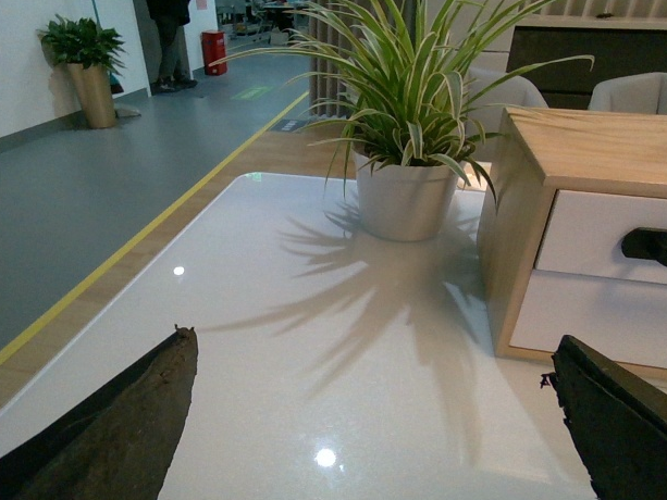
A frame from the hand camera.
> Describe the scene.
A glossy white table holds a spider plant in a pale pot and a small wooden cabinet with white drawers. Beyond it is an indoor space with a gray floor, a yellow line, another potted plant and a person standing near a red bin. Two dark gripper fingers show at the bottom corners.
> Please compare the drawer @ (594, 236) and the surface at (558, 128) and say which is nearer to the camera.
The drawer @ (594, 236) is nearer.
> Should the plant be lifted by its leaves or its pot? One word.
Pot
